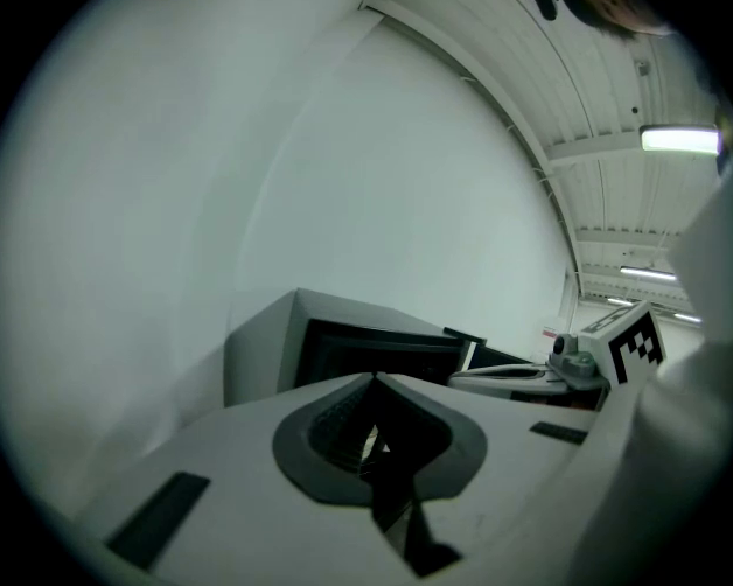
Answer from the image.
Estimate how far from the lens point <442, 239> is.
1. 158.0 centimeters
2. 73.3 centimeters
2. 73.3 centimeters
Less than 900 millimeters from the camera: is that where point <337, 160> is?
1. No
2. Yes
2. Yes
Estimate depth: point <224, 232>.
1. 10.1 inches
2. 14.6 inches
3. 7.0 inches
2. 14.6 inches
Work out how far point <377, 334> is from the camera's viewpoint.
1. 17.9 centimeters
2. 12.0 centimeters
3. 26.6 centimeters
3. 26.6 centimeters
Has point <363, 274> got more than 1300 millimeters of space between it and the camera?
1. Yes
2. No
2. No
